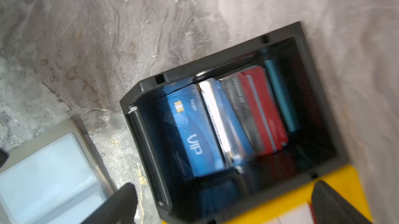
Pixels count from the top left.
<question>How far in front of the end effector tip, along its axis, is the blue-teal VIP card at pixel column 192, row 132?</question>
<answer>Roughly 101 millimetres.</answer>
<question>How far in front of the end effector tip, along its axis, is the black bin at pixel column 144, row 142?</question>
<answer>Roughly 77 millimetres.</answer>
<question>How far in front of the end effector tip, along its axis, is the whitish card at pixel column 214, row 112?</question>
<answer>Roughly 109 millimetres.</answer>
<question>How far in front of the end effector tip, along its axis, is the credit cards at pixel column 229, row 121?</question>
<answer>Roughly 106 millimetres.</answer>
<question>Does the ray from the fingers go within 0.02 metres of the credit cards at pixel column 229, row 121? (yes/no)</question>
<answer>No.</answer>
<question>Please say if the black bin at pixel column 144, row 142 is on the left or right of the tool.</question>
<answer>Left.</answer>
